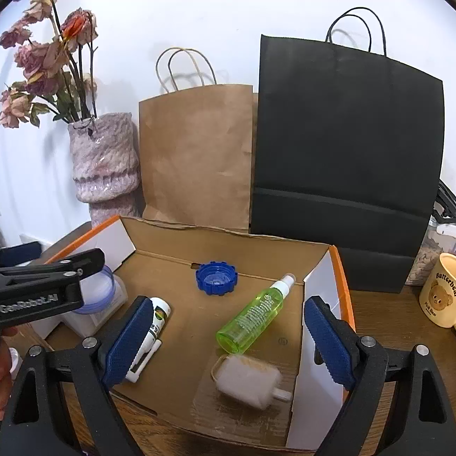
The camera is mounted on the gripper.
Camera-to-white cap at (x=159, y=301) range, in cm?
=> 21.5 cm.
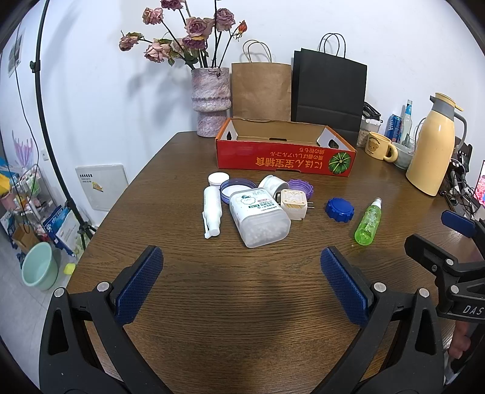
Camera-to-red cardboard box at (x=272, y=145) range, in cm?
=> 37.7 cm.
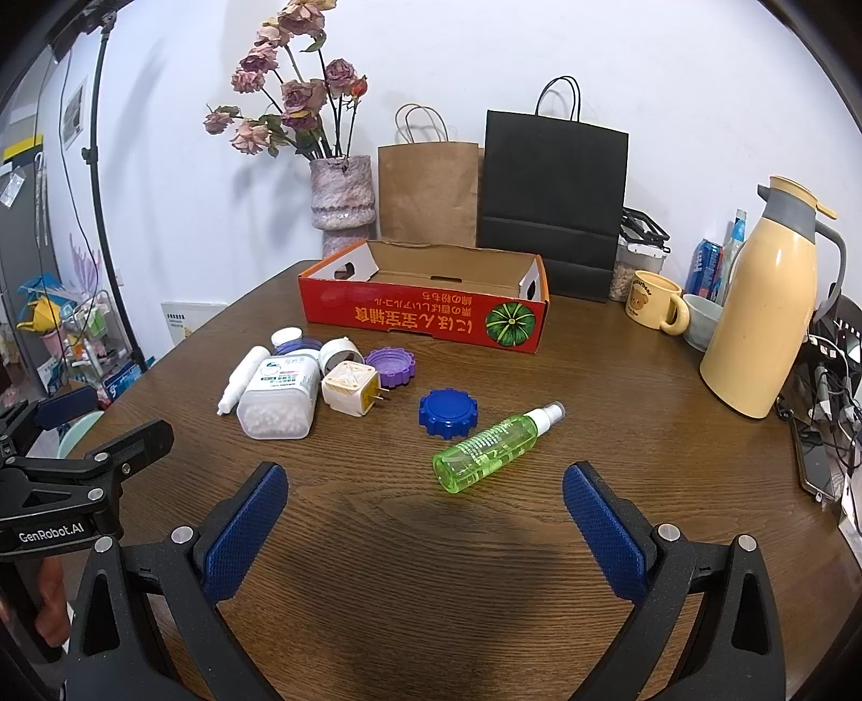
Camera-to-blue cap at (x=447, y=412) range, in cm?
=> 28.1 cm.
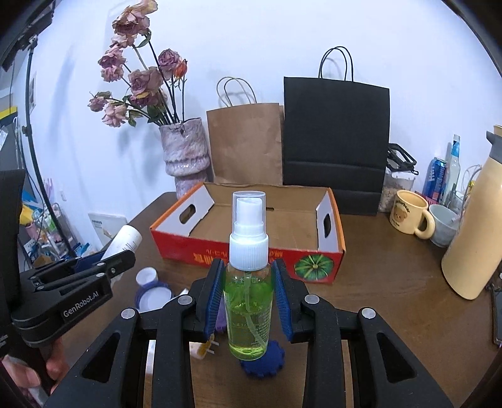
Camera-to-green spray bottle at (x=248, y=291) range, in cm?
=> 9.8 cm.
